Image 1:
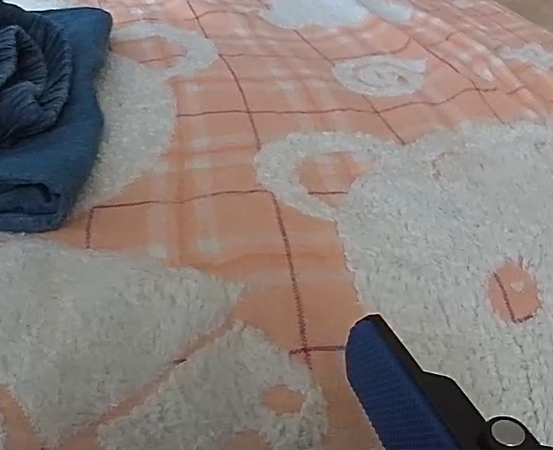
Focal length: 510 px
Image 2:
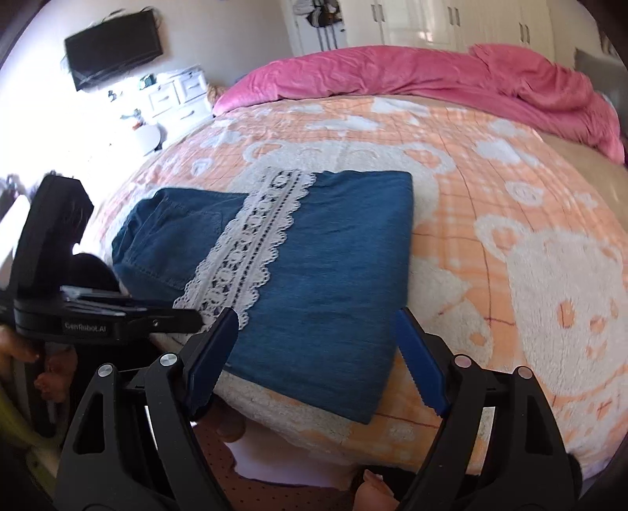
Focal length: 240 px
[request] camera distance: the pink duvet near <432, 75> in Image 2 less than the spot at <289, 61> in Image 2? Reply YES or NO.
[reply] YES
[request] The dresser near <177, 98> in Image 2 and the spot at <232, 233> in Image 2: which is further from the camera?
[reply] dresser near <177, 98> in Image 2
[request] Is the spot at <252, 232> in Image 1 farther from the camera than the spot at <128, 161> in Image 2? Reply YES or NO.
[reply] NO
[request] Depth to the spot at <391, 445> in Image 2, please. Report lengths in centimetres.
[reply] 11.4
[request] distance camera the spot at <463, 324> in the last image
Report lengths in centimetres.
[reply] 13.9
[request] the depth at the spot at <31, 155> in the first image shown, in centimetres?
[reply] 20.1
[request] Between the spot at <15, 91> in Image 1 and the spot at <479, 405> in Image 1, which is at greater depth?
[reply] spot at <15, 91> in Image 1
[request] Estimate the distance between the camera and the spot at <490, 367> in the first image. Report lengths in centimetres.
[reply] 15.3
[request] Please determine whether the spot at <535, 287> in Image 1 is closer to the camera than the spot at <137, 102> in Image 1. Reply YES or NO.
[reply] YES
